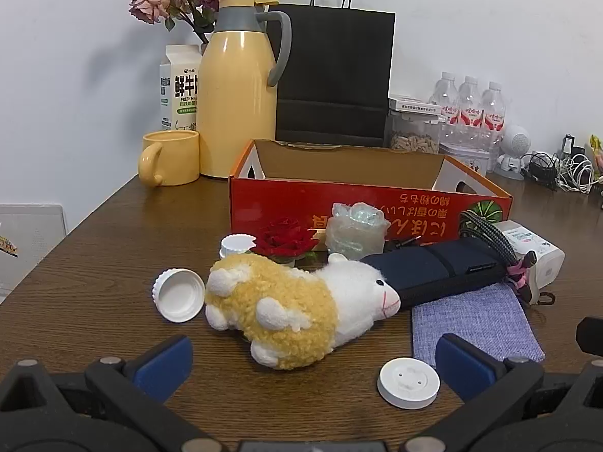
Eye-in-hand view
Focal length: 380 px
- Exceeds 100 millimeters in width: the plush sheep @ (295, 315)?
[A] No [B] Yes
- A
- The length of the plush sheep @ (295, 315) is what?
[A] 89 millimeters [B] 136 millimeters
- B
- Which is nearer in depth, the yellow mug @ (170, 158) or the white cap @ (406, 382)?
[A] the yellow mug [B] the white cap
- B
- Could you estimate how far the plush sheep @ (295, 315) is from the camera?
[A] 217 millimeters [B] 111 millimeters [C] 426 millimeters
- A
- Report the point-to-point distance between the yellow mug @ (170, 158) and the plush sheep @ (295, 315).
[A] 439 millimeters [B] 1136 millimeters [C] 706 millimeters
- A
